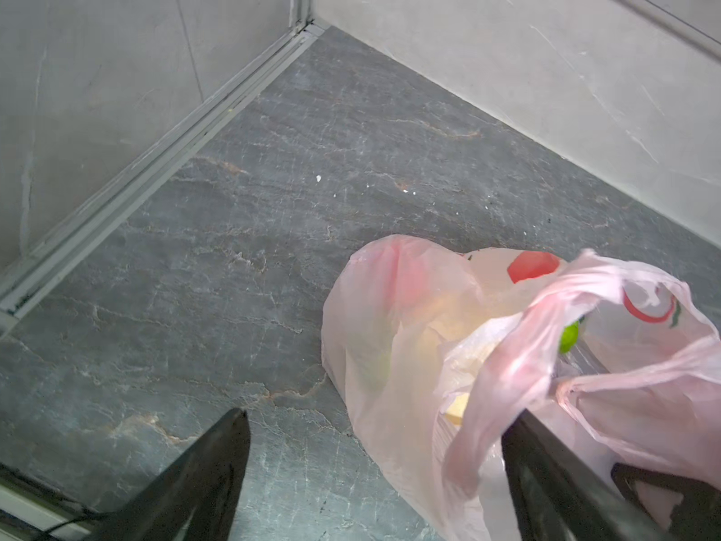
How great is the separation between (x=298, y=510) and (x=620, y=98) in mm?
730

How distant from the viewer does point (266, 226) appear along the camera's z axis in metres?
0.386

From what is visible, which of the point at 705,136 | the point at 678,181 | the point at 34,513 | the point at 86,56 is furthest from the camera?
the point at 678,181

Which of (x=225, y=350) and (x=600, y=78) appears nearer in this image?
(x=225, y=350)

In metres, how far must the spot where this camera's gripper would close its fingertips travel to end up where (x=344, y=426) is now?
0.245

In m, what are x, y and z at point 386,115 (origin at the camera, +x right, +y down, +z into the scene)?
(0.046, -0.251, 0.511)

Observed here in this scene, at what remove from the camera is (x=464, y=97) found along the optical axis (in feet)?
1.909

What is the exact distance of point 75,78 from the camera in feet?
1.056

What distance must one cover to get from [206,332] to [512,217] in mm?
460

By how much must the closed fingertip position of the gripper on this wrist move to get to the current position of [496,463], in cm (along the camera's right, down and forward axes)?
(7.6, 5.8, 8.2)

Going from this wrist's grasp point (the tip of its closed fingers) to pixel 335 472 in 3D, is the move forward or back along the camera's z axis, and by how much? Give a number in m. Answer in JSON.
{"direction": "forward", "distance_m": 0.205}

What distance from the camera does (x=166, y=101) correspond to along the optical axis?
0.435 meters

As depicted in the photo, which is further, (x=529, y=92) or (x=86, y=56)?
(x=529, y=92)

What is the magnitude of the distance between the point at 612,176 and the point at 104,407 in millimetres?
858

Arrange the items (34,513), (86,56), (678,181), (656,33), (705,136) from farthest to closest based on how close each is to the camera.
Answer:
1. (678,181)
2. (705,136)
3. (656,33)
4. (86,56)
5. (34,513)

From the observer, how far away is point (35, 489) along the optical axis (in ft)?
0.851

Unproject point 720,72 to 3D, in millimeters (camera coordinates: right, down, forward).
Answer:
(545, -279, 417)

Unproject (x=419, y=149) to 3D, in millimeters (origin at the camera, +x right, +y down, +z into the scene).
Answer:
(99, -190, 495)

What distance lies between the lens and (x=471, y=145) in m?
0.528

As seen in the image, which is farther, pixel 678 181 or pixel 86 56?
pixel 678 181

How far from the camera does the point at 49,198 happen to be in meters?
0.359

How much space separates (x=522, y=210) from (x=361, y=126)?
30.0 centimetres

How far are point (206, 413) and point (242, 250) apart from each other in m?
0.164

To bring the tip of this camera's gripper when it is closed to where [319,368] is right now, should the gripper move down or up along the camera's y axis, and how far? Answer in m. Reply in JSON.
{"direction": "down", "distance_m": 0.051}

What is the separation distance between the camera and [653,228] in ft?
1.816

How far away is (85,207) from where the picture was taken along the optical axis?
382mm

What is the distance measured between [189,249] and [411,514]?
349mm
